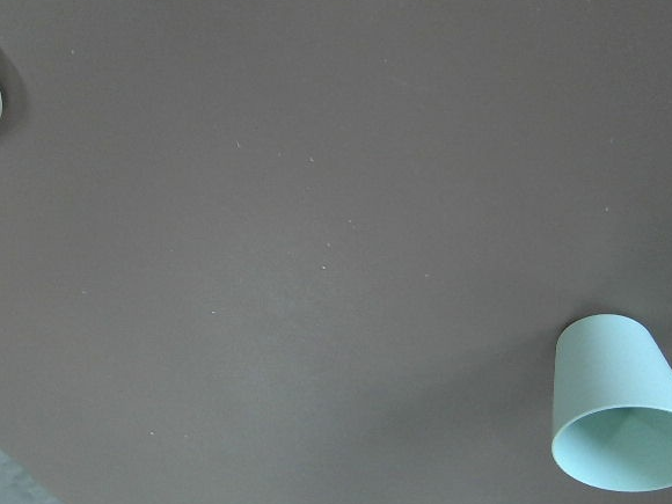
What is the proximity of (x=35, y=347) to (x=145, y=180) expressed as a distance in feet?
0.819

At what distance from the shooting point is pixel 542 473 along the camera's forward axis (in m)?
0.441

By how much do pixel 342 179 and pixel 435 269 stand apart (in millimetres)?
85

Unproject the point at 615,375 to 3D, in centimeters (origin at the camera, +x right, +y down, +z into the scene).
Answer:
(14.9, 6.6, 28.7)

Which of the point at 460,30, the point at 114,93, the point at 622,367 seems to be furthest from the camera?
the point at 114,93

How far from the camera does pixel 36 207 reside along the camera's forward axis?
40.1 centimetres

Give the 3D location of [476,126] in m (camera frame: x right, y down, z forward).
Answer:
(0.076, -0.067, 0.291)

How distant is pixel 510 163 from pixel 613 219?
0.220ft

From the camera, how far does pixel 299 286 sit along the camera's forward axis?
1.265 feet

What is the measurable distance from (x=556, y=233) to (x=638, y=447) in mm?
139

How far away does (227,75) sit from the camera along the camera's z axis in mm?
307

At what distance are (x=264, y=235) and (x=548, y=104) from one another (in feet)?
0.630

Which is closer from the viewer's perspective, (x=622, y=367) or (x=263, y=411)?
(x=622, y=367)

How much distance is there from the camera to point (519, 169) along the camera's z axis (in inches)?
11.79

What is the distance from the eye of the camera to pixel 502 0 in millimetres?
255

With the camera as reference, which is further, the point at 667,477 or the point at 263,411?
the point at 263,411

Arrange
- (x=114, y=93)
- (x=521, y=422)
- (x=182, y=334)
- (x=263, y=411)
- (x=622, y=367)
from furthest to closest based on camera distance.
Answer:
1. (x=263, y=411)
2. (x=182, y=334)
3. (x=521, y=422)
4. (x=114, y=93)
5. (x=622, y=367)

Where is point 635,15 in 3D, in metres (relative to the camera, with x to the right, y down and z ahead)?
(0.137, -0.108, 0.246)

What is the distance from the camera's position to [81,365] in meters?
0.503

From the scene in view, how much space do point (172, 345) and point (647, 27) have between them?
39.5 centimetres

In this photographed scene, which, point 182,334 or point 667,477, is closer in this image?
point 667,477

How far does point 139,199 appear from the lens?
0.373 m

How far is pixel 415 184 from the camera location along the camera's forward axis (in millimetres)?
319
